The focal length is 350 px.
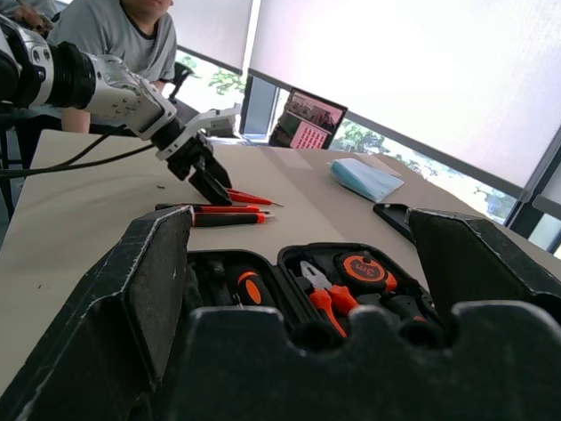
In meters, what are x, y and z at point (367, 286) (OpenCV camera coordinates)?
(0.088, 0.076, 0.357)

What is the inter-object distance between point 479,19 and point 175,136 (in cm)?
80.9

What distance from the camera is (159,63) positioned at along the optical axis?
43.59 inches

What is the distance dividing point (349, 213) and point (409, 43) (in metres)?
0.66

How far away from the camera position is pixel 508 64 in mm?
798

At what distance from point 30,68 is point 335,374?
1.210ft

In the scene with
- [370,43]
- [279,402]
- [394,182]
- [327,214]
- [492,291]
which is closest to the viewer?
[279,402]

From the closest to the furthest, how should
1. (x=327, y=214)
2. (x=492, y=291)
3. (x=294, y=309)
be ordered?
(x=492, y=291) → (x=294, y=309) → (x=327, y=214)

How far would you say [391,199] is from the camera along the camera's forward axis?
2.203ft

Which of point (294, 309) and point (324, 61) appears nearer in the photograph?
point (294, 309)

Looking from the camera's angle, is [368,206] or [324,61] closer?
[368,206]

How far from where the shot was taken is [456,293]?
0.08m

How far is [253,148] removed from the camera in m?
0.77

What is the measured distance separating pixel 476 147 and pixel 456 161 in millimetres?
54

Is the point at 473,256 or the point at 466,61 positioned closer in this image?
the point at 473,256

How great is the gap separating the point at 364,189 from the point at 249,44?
1.27 meters

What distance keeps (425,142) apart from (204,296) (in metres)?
0.82

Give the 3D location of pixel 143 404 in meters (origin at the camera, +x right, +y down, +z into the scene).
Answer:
(-0.026, 0.037, 0.066)

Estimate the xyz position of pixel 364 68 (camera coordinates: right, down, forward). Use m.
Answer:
(0.259, -0.439, 1.085)

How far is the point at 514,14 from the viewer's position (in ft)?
2.56

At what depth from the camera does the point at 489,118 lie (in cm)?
83.6

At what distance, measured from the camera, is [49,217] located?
1.223 ft

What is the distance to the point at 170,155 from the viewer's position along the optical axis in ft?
1.46
